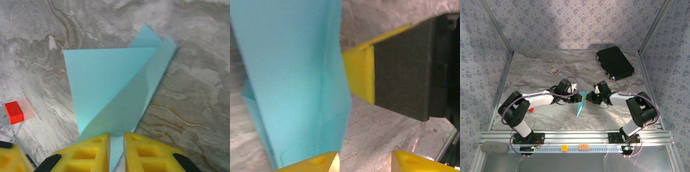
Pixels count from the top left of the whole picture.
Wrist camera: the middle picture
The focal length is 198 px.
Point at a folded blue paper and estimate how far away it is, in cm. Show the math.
Location: (294, 67)
Edge pixels: (246, 72), (340, 52)
Apparent size = √((340 − 246)² + (72 − 52)²) = 96 px
Real size ≈ 6.4 cm
Distance = focal length × real size ÷ apparent size = 198 × 6.4 ÷ 96 = 13.2 cm
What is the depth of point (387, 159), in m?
0.225
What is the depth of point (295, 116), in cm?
14.2
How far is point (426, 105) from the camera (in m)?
0.116
